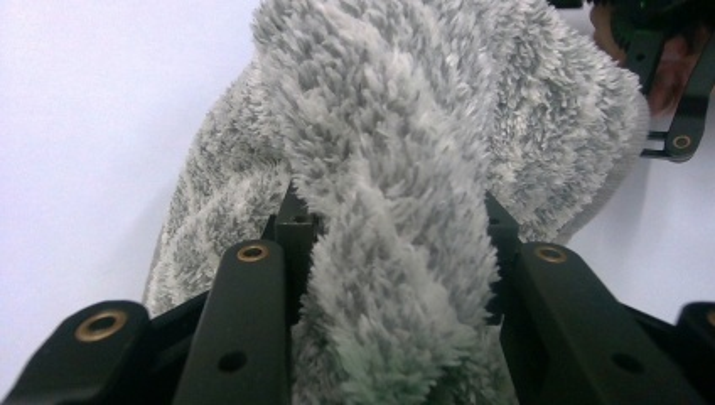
whats closer to the camera the spot at pixel (x=83, y=105) or the spot at pixel (x=93, y=230)

spot at pixel (x=93, y=230)

Depth to the cloth at (x=405, y=152), please. I need it in cm.

7.2

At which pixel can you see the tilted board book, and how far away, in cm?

no tilted board book in view

Determine whether the spot at pixel (x=670, y=378) is located at a distance greater than 2 centimetres from the camera. True or false?

true

